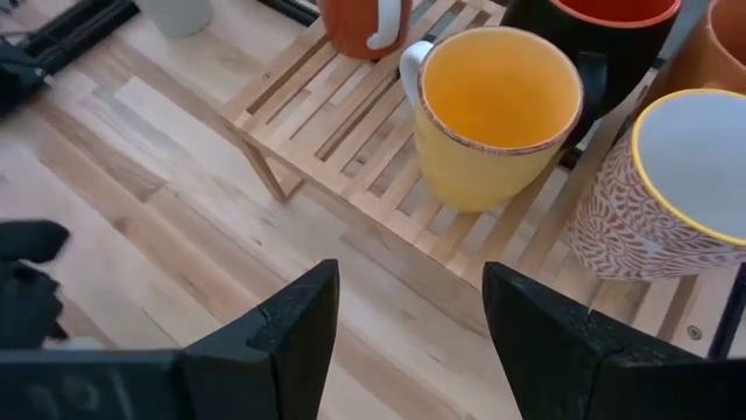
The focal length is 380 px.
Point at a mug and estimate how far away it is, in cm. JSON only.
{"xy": [659, 219], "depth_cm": 17.5}
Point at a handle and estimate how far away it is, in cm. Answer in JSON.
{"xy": [381, 39], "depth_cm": 29.6}
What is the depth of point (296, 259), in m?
0.447
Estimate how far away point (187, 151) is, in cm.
51.7
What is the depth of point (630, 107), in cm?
30.8
